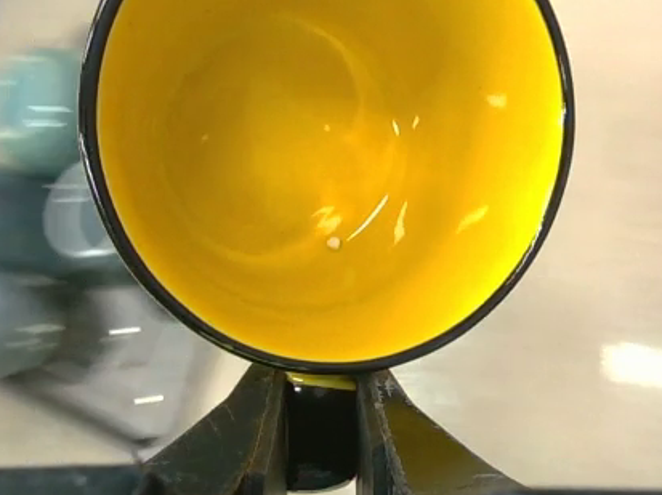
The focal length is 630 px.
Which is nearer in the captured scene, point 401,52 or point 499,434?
point 401,52

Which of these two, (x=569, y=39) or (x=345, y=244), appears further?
(x=569, y=39)

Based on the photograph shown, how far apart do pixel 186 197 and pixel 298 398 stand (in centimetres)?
5.4

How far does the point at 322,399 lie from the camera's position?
0.402ft

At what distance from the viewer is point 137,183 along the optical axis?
0.120m

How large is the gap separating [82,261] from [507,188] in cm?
36.7

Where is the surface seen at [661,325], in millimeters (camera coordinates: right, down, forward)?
(189, 45, 356)

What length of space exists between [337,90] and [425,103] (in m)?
0.022

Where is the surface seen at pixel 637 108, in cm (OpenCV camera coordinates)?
(18.9, -8.6, 39.3)

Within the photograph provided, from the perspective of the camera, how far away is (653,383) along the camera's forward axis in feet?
1.149

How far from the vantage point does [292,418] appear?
0.122m

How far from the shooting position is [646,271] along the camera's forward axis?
0.367 m

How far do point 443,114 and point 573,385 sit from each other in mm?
274

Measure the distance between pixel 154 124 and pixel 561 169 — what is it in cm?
8.2

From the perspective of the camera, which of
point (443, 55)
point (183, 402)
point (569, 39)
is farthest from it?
point (183, 402)

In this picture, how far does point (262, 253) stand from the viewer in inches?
5.89

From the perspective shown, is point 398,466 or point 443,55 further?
point 443,55

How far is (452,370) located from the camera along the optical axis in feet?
1.307

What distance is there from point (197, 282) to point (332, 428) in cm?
3.9

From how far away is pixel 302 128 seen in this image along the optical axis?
0.155 m

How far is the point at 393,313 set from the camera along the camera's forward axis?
5.00 inches

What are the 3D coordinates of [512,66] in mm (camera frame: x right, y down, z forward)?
(37, -36, 129)

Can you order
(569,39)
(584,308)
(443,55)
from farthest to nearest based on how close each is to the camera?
(569,39), (584,308), (443,55)
